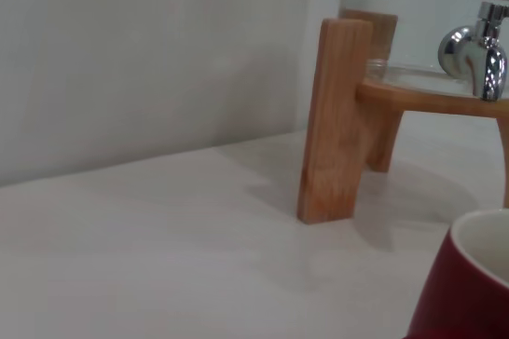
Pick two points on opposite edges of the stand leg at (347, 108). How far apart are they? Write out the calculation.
Physical size: about 13.9 cm
Edge pixels: (333, 219), (359, 20)
Apparent size = sqrt((359 - 333)^2 + (219 - 20)^2) = 201 px
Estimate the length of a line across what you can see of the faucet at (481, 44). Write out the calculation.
Physical size: about 3.7 cm
Edge pixels: (446, 34), (505, 51)
Apparent size = sqrt((505 - 446)^2 + (51 - 34)^2) = 61 px
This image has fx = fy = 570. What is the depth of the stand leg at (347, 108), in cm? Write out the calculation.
Depth = focal length * physical size / apparent size = 570 * 13.9 / 201 = 39.4 cm
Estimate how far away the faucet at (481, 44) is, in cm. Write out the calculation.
Depth = focal length * physical size / apparent size = 570 * 3.7 / 61 = 34.6 cm
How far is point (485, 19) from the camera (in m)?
0.326
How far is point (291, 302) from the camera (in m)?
0.303
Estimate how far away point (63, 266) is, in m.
0.316
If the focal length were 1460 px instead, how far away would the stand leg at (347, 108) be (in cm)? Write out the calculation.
Depth = focal length * physical size / apparent size = 1460 * 13.9 / 201 = 101.0 cm
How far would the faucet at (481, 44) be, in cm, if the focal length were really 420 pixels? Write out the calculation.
Depth = focal length * physical size / apparent size = 420 * 3.7 / 61 = 25.5 cm
